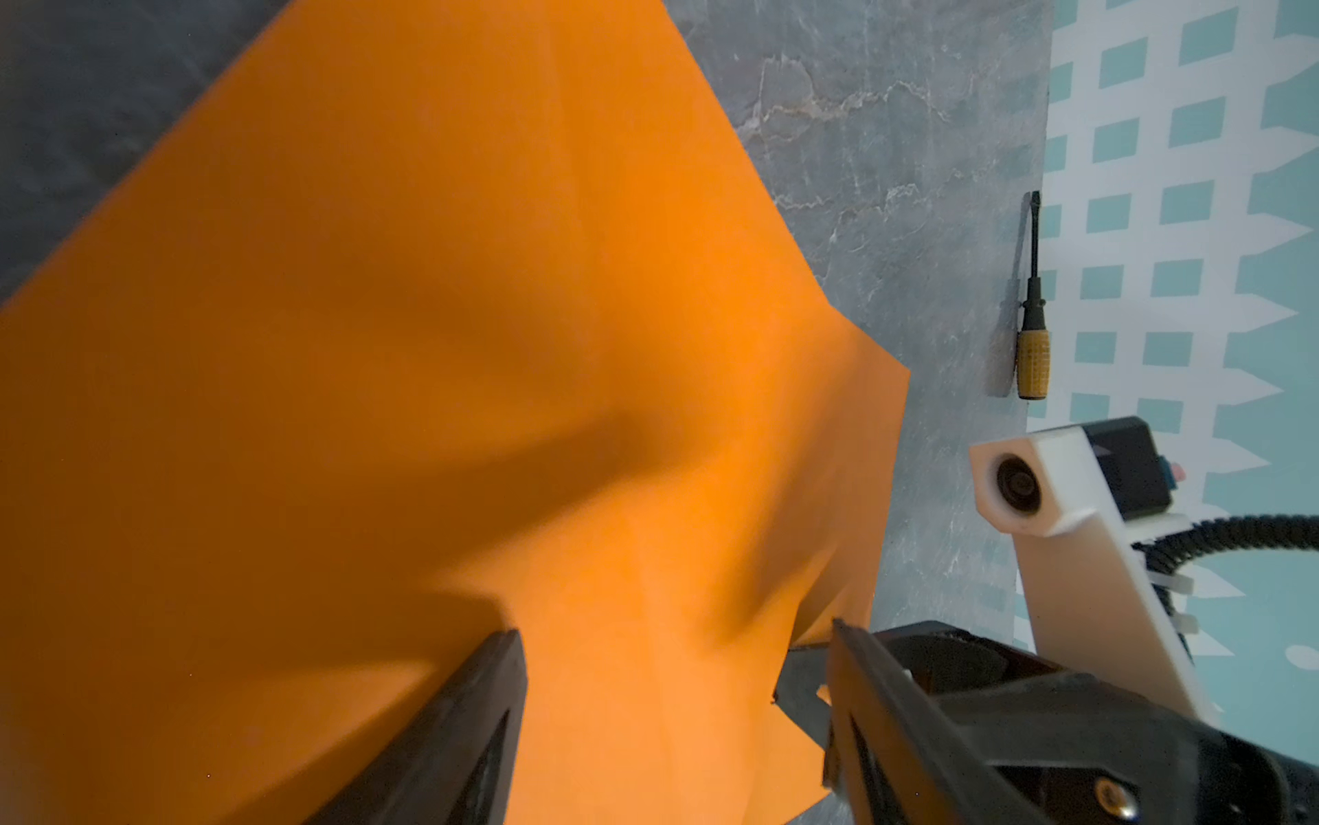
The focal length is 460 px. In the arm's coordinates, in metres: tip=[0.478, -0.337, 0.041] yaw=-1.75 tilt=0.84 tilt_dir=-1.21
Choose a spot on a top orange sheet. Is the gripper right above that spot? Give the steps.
Top orange sheet: at (437, 370)
Where the gripper would land: (598, 615)
Offset right in the image ≈ -0.036 m
Offset up in the image ≈ 0.057 m
Image right, in the arm's axes = (cos(yaw), sin(yaw)) = (cos(-1.75), sin(-1.75)) = (-0.178, -0.984)
Image up, in the arm's axes = (-sin(yaw), cos(yaw)) = (0.984, -0.178)
Move = offset right × image right + offset up × image up = -0.036 × (-0.178, -0.984) + 0.057 × (0.984, -0.178) = (0.062, 0.025) m
Target = tip + move = (0.478, -0.337) + (0.062, 0.025) = (0.540, -0.312) m
Distance to move = √(0.062² + 0.025²) = 0.067 m
Lined up (within 0.02 m)? 0.067 ≥ 0.02, so no
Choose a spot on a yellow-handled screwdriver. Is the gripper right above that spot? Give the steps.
Yellow-handled screwdriver: at (1032, 339)
Where the gripper would land: (598, 615)
Offset right in the image ≈ 0.429 m
Offset up in the image ≈ 0.077 m
Image right, in the arm's axes = (cos(yaw), sin(yaw)) = (cos(-1.75), sin(-1.75)) = (-0.178, -0.984)
Image up, in the arm's axes = (-sin(yaw), cos(yaw)) = (0.984, -0.178)
Move = offset right × image right + offset up × image up = 0.429 × (-0.178, -0.984) + 0.077 × (0.984, -0.178) = (-0.001, -0.436) m
Target = tip + move = (0.478, -0.337) + (-0.001, -0.436) = (0.477, -0.773) m
Distance to move = √((-0.001)² + (-0.436)²) = 0.436 m
Lined up (within 0.02 m)? 0.436 ≥ 0.02, so no
